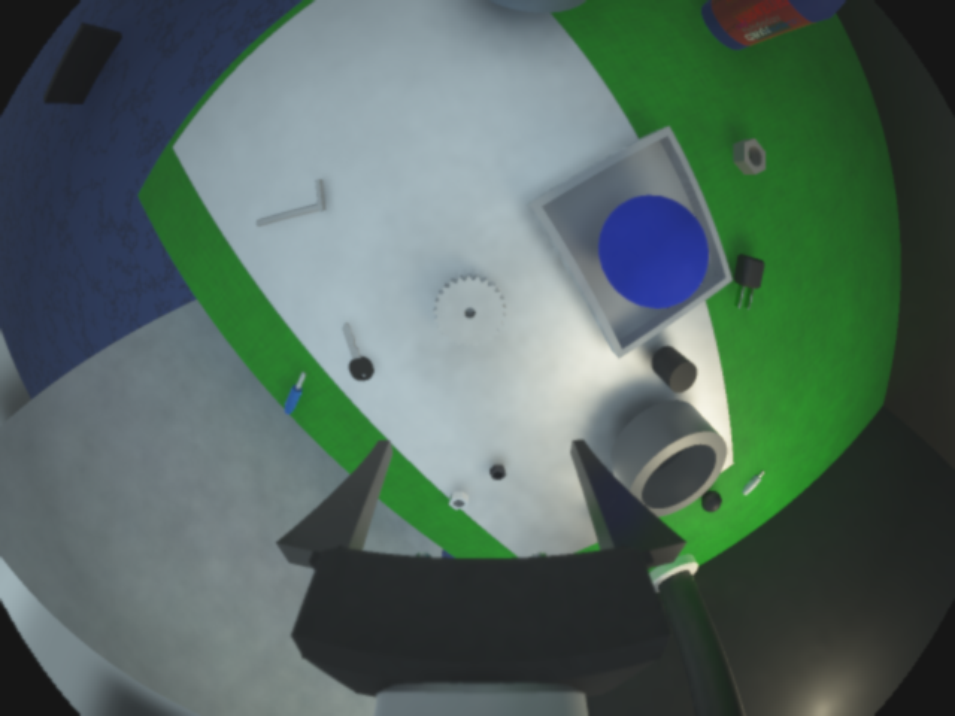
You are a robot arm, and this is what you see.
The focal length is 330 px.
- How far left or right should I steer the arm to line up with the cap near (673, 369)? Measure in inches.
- Looks like 5.4 inches to the right.
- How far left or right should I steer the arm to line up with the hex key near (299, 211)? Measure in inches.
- Looks like 4.7 inches to the left.
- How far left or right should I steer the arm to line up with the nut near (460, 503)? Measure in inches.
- Looks like 0.7 inches to the left.
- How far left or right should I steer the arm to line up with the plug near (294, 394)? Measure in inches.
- Looks like 5.8 inches to the left.
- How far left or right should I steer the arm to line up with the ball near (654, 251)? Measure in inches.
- Looks like 3.3 inches to the right.
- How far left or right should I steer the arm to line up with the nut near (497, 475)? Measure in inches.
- Looks like 0.6 inches to the right.
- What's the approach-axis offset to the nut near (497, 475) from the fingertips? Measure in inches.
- Approximately 3.2 inches.
